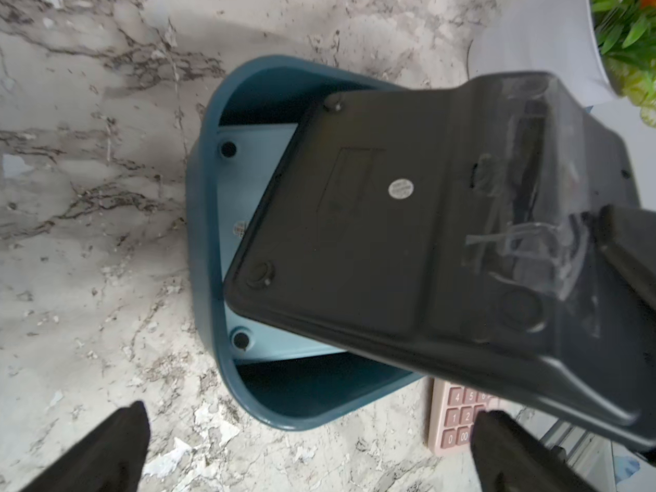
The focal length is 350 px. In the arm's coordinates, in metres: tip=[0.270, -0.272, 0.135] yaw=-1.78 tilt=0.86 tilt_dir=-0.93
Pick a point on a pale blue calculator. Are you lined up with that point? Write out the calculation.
Pale blue calculator: pixel (253, 152)
Spot straight below the gripper: (225, 381)
Offset right in the image ≈ 0.022 m
Offset up in the image ≈ 0.098 m
Image right, in the arm's axes = (cos(yaw), sin(yaw)) = (cos(-1.78), sin(-1.78)) = (-0.208, -0.978)
Image up, in the arm's axes = (-sin(yaw), cos(yaw)) = (0.978, -0.208)
Move = offset right · image right + offset up · image up = 0.022 · (-0.208, -0.978) + 0.098 · (0.978, -0.208) = (0.091, -0.042) m
Target = tip + move = (0.270, -0.272) + (0.091, -0.042) = (0.361, -0.314) m
Length of the move = √(0.091² + (-0.042)²) = 0.100 m
Lined up (within 0.02 m)? 0.100 ≥ 0.02, so no
